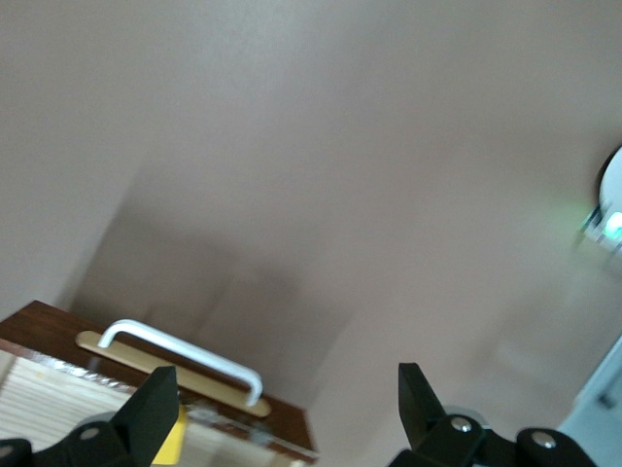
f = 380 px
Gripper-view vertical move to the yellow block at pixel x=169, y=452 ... down
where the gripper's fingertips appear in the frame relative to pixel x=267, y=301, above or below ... below
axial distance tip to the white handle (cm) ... 19.0
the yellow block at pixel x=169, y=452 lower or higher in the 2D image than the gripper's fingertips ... lower
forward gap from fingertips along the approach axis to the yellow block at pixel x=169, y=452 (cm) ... 18.8
